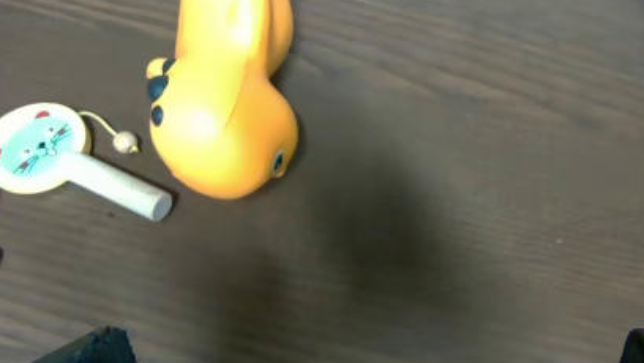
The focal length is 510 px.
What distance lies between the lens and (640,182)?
0.29 m

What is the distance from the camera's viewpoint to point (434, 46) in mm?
330

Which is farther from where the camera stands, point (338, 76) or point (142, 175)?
point (338, 76)

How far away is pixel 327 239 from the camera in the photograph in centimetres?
26.5

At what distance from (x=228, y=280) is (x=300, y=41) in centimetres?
15.6

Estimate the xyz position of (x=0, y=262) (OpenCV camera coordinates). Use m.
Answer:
(-0.148, 0.038, 0.250)

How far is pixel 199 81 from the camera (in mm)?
226

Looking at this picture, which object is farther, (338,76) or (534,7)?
(534,7)

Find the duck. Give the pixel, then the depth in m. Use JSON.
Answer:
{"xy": [226, 79], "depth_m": 0.228}

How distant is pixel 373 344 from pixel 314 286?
0.129ft

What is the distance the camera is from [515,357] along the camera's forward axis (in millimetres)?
243

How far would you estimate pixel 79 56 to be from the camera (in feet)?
1.01

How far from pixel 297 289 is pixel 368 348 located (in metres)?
0.04

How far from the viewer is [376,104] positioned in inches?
12.01

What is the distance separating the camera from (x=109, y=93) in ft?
0.97

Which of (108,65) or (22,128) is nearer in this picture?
(22,128)

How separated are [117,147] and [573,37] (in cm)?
30.2

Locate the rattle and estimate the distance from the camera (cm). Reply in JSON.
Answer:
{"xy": [38, 150], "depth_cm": 26.9}

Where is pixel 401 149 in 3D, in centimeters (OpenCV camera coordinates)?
(4.6, -1.9, 29.2)
